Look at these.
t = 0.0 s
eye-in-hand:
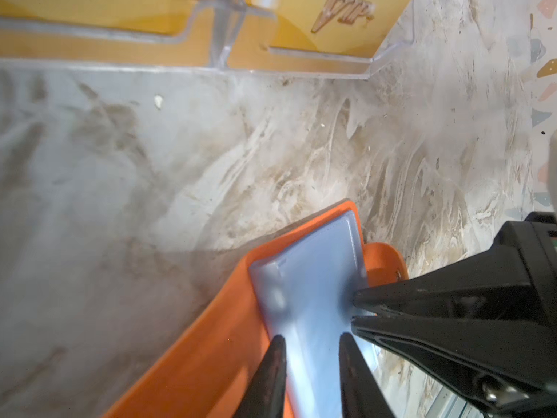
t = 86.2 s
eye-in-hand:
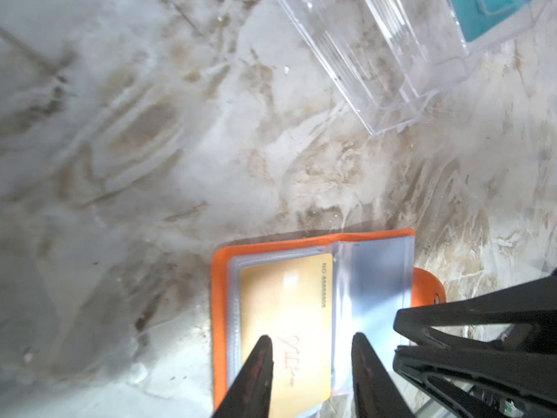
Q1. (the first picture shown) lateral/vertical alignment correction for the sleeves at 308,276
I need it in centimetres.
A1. 0.1 centimetres to the left, 0.8 centimetres up.

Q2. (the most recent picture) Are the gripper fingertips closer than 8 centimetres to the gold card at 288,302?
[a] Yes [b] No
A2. [a] Yes

